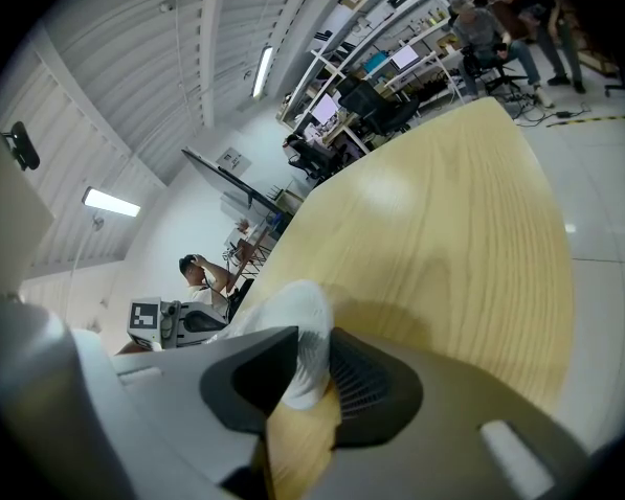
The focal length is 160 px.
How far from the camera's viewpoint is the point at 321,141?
212.2 cm

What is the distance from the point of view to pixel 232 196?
7.481ft

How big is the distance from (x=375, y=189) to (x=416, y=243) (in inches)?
5.56

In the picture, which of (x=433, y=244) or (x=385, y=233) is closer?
(x=433, y=244)

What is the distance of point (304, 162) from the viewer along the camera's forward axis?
283.8cm

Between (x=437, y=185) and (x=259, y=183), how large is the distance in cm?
335.3

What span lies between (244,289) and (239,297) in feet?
0.36

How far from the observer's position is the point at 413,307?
0.335 feet

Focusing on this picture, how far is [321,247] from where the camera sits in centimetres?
27.7

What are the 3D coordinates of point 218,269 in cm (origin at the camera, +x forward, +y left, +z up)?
(128.7, 83.5, -17.2)

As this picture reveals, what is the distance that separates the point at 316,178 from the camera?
3261 mm

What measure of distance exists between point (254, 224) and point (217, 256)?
1182 millimetres

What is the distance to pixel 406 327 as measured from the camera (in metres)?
0.10

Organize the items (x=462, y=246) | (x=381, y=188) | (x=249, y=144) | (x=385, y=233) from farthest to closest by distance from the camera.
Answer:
(x=249, y=144)
(x=381, y=188)
(x=385, y=233)
(x=462, y=246)

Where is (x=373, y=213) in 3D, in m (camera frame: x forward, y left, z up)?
(0.207, -0.084, 0.050)

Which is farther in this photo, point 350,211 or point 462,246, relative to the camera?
point 350,211

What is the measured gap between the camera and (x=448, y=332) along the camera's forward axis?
0.239 ft

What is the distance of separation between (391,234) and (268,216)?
2.05 meters

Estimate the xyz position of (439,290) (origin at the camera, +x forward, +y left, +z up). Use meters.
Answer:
(0.092, -0.090, -0.029)

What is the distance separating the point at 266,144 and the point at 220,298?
3.27m

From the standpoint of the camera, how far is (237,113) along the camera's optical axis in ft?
8.90

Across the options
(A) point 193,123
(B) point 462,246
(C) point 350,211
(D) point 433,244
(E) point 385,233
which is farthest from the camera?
(A) point 193,123

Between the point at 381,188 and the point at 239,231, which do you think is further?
the point at 239,231
